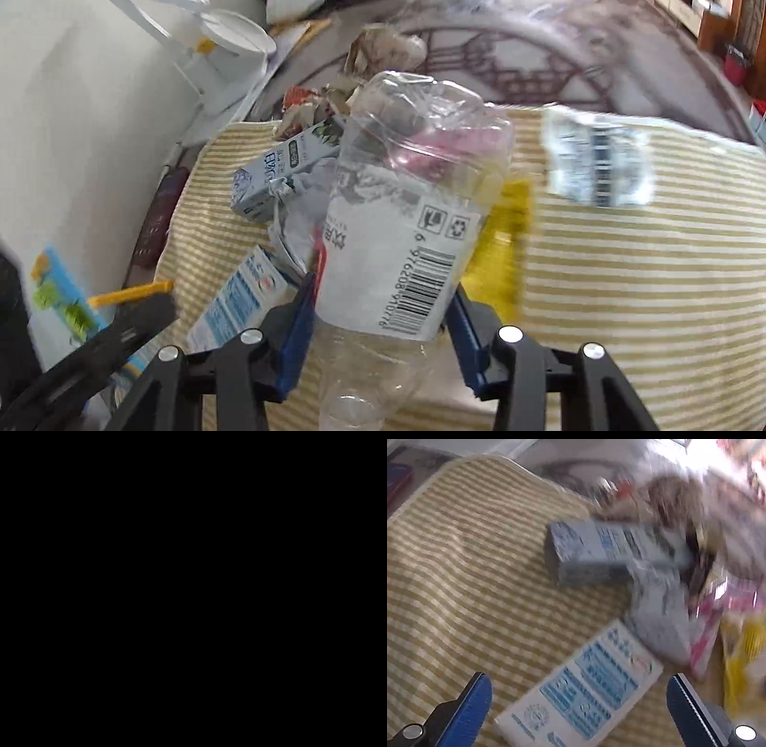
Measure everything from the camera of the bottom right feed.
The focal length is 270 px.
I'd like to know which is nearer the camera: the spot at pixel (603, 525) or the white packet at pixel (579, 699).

The white packet at pixel (579, 699)

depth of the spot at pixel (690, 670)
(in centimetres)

About 22.9 centimetres

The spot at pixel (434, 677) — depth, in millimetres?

About 160 millimetres

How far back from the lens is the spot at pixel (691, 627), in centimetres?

About 22.3 centimetres

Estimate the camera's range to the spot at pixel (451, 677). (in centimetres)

About 16.5 centimetres

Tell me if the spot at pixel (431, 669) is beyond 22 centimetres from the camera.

No

